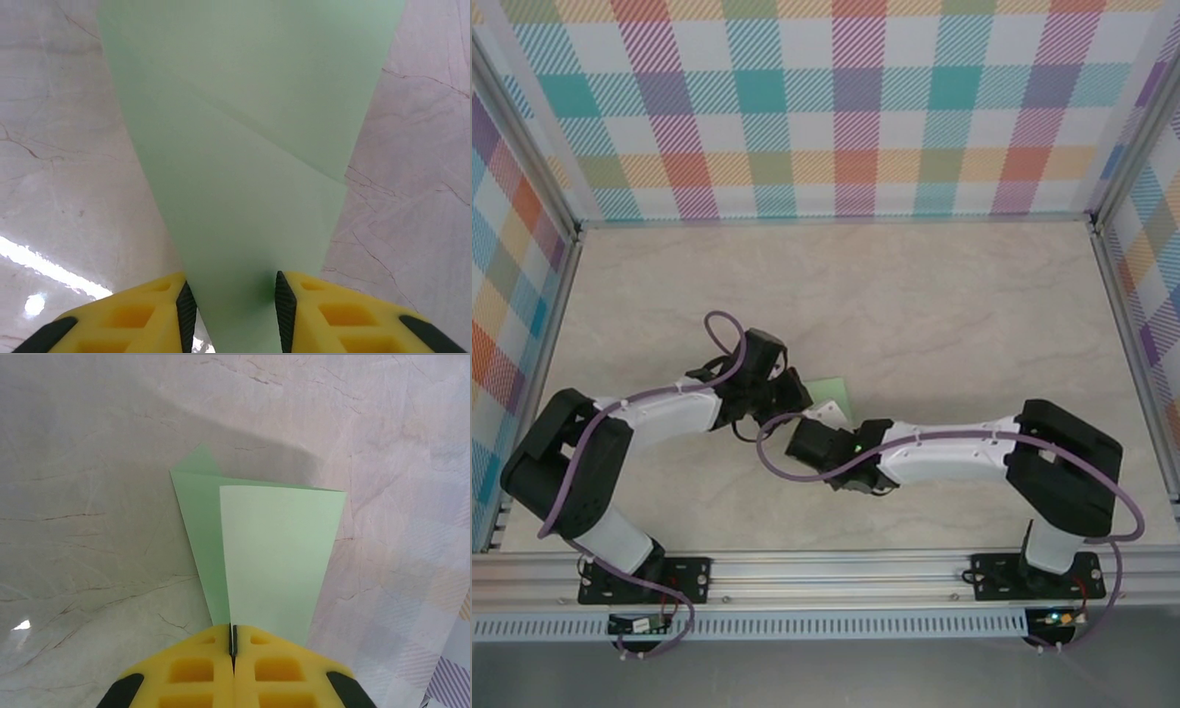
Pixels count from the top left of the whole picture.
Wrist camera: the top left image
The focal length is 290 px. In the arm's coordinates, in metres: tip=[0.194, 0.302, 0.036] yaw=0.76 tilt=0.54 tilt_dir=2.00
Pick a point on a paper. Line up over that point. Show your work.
Paper: pixel (242, 169)
Going straight down, the gripper lands at: (225, 269)
Offset right in the picture ≈ 0.007 m
Offset up in the picture ≈ 0.040 m
Picture right, in the arm's axes = (cos(yaw), sin(yaw)) = (cos(0.76), sin(0.76)) = (0.725, 0.689)
Picture up, in the arm's axes = (-sin(yaw), cos(yaw)) = (-0.689, 0.725)
Move = offset right × picture right + offset up × picture up = 0.007 × (0.725, 0.689) + 0.040 × (-0.689, 0.725) = (-0.022, 0.034) m
Goal = tip + move = (0.194, 0.302) + (-0.022, 0.034) = (0.172, 0.336) m
Length of the move = √((-0.022)² + 0.034²) = 0.040 m
Lined up before moving (within 0.02 m)? 0.040 ≥ 0.02, so no
